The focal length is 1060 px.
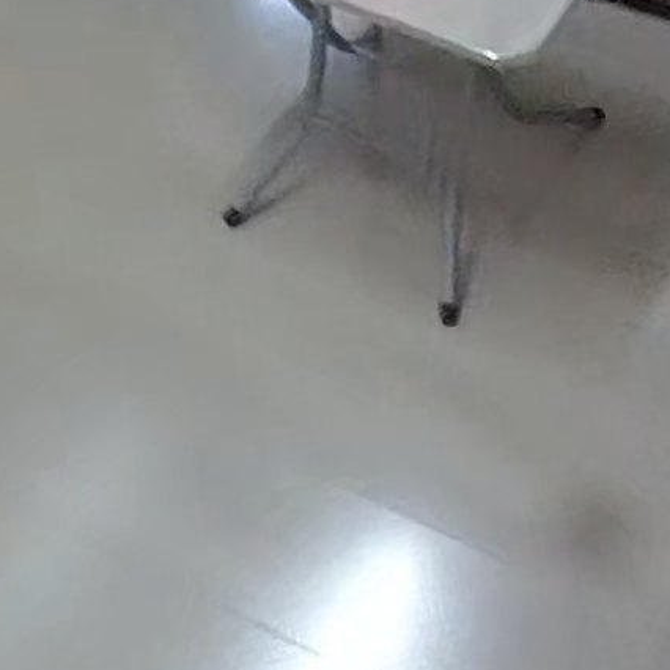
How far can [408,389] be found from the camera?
157.5cm

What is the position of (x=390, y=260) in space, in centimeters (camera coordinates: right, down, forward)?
(8.7, -11.4, 160.8)

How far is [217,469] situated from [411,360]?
32.2 centimetres

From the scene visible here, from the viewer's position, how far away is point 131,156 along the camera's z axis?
177.0 centimetres

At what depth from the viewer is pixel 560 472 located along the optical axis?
58.52 inches

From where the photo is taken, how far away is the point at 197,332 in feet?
5.525

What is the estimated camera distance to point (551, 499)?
1477mm

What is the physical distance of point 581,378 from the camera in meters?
1.515

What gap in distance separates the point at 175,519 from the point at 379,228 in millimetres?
510

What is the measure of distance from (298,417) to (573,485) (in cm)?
41.3

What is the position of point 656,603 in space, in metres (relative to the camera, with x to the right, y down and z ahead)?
(0.410, 0.340, 1.351)

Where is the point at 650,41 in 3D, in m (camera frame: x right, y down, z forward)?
(0.565, -0.526, 1.810)

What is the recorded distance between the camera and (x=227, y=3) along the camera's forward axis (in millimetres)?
1611

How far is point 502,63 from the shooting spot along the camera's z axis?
3.945ft

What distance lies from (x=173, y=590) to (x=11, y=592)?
0.238 metres

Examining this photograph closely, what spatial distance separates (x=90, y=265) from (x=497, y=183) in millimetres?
646

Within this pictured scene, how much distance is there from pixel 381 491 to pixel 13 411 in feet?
1.915

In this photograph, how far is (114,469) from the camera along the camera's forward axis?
5.534ft
